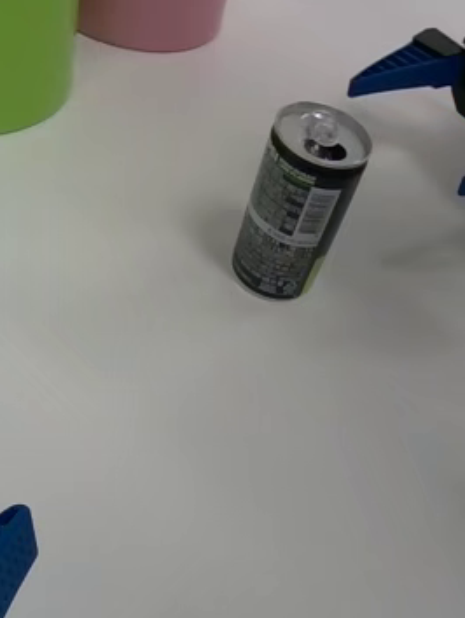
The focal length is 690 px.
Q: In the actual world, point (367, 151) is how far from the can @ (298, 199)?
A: 4.4cm
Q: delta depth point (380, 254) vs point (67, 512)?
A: 15.1cm
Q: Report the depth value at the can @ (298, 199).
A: 34.8cm
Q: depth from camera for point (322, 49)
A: 61.3cm
